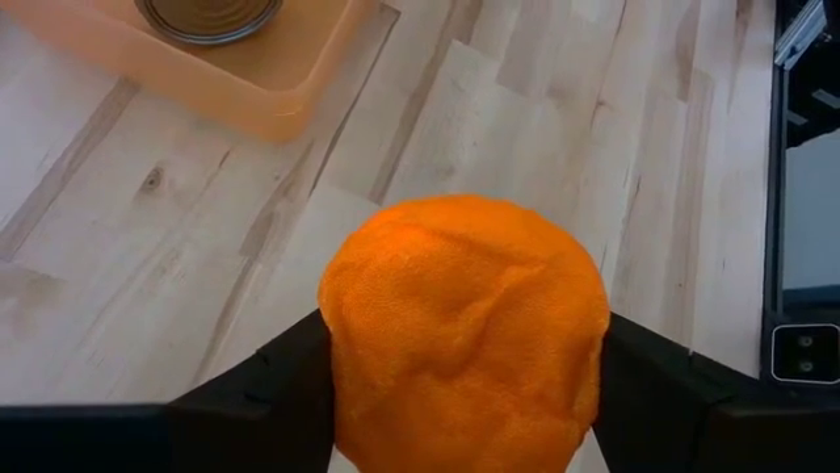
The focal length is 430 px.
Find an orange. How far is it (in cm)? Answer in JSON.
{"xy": [462, 327], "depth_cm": 8.1}
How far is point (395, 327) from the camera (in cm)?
8.1
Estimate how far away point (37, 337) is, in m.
0.21
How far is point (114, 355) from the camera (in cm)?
21.6
